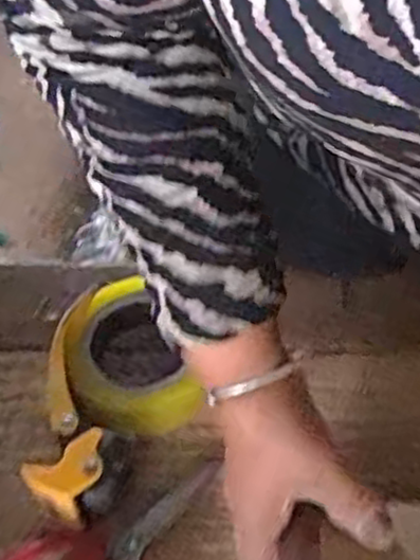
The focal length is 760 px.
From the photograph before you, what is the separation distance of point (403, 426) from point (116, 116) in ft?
1.168

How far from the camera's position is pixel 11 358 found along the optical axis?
63.3cm

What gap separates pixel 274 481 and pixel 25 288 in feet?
1.082

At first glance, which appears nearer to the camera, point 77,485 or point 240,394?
point 240,394

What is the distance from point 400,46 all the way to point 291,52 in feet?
0.122

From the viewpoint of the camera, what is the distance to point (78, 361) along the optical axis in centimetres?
56.9

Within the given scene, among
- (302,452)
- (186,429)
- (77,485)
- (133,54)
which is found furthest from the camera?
(186,429)

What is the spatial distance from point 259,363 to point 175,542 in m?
0.189

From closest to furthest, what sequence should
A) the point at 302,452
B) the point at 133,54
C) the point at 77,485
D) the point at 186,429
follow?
the point at 133,54
the point at 302,452
the point at 77,485
the point at 186,429

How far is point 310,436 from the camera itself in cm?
40.3

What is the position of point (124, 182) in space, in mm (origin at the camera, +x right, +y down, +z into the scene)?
(-40, -48, 377)

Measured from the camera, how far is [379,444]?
579 mm

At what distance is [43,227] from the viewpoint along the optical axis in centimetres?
155.2

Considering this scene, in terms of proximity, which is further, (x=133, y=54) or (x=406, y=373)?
(x=406, y=373)

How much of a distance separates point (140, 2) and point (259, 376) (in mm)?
196

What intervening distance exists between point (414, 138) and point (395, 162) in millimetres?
22

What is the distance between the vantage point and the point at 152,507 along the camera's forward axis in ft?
1.795

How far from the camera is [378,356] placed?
620 mm

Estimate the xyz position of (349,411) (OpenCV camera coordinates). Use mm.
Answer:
(109, 101, 588)

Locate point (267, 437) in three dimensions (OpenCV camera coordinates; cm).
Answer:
(3.1, 8.1, 40.2)

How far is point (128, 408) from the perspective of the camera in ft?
1.840

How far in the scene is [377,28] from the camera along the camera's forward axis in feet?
0.723
